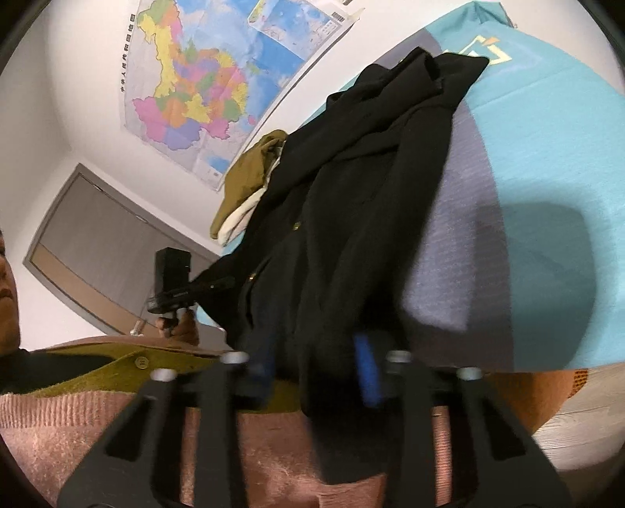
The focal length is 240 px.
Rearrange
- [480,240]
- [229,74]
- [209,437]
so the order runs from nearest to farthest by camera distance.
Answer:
[209,437]
[480,240]
[229,74]

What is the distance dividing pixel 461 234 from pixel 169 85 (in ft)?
2.905

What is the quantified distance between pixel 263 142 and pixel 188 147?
17.62 inches

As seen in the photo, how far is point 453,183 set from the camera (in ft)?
0.459

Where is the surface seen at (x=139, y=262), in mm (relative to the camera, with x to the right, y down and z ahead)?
(-1254, 52, 1415)

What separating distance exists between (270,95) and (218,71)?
17.5cm

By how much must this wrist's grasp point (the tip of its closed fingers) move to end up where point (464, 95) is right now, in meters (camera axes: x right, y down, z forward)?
(0.141, -0.188, 0.033)

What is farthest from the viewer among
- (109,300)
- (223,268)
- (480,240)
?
(109,300)

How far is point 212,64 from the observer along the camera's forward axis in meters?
0.468

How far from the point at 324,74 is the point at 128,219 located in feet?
5.550

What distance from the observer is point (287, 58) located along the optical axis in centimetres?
42.8

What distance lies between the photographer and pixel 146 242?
57.54 inches

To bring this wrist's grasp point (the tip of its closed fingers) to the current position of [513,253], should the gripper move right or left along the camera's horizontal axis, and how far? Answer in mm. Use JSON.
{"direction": "right", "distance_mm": 94}

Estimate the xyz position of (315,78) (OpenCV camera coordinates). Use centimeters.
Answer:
(0.1, -43.2, 48.5)

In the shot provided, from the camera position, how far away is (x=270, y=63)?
0.451m

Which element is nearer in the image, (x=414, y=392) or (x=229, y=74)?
(x=414, y=392)

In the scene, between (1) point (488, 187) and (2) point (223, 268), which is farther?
(2) point (223, 268)

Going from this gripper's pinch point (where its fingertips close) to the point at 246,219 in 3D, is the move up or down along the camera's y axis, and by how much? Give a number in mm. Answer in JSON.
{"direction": "up", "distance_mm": 132}

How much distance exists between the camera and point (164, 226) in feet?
5.109

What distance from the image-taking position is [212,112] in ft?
2.088

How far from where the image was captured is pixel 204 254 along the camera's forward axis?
1.684 m

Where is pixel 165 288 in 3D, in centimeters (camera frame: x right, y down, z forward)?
(-26.0, 5.9, 36.2)

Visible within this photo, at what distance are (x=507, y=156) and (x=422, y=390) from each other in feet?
0.468

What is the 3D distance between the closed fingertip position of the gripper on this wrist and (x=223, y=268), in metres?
0.309

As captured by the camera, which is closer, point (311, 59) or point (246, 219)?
point (311, 59)

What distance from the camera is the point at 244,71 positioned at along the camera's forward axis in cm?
48.3

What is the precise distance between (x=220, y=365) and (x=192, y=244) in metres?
1.810
